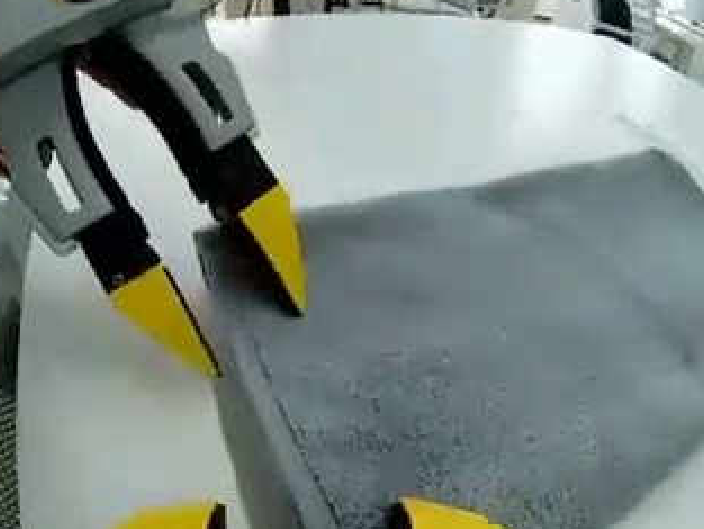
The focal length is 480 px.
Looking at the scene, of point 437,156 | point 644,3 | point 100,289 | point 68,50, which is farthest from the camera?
point 644,3

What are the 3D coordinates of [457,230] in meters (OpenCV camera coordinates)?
(0.051, -0.016, 0.226)

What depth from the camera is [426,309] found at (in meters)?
0.19

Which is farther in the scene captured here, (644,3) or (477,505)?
(644,3)

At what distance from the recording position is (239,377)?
17.1 centimetres

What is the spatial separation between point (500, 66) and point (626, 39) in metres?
2.18

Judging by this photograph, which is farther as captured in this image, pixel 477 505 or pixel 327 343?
pixel 327 343

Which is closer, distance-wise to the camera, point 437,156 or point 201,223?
point 201,223

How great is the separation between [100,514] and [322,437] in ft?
0.26

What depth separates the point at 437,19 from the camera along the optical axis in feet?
2.45

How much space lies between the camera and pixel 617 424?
0.503ft

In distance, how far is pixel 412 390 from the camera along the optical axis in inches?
6.24

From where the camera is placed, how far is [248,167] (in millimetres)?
164

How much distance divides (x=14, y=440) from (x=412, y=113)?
352 mm

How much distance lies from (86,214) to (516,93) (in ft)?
1.45

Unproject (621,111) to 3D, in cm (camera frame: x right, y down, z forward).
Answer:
(32.1, -18.2, 47.9)

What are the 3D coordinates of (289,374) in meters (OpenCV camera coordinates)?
(-0.021, 0.038, 0.159)

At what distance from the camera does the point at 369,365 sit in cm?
16.4

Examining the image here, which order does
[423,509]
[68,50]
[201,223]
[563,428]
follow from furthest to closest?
[201,223]
[563,428]
[68,50]
[423,509]

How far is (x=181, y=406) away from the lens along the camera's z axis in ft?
0.52

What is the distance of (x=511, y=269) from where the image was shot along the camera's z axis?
8.36 inches

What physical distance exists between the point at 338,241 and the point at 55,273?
0.465 ft

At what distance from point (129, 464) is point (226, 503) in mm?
37
